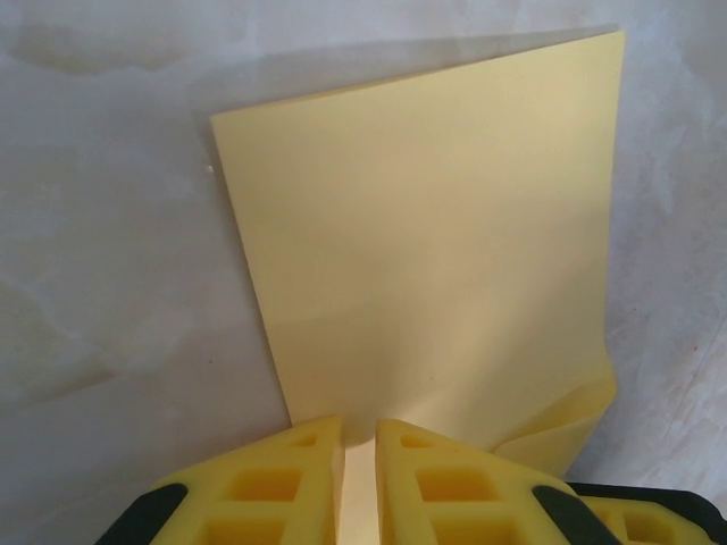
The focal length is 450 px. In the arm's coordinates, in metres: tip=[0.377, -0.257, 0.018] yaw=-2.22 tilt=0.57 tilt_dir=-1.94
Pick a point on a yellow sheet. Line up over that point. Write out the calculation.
Yellow sheet: at (423, 215)
Where the gripper would land: (354, 432)
Gap right in the image ≈ 0.014 m
Gap up in the image ≈ 0.046 m
Image right, in the arm's axes = (cos(yaw), sin(yaw)) = (cos(-2.22), sin(-2.22)) = (-0.605, -0.797)
Image up, in the arm's axes = (-sin(yaw), cos(yaw)) = (0.797, -0.605)
Move = gap right × image right + gap up × image up = 0.014 × (-0.605, -0.797) + 0.046 × (0.797, -0.605) = (0.028, -0.039) m
New position = tip + move = (0.377, -0.257) + (0.028, -0.039) = (0.405, -0.296) m
Distance to move = √(0.028² + (-0.039)²) = 0.048 m
Lined up already (within 0.02 m)? 0.048 ≥ 0.02, so no
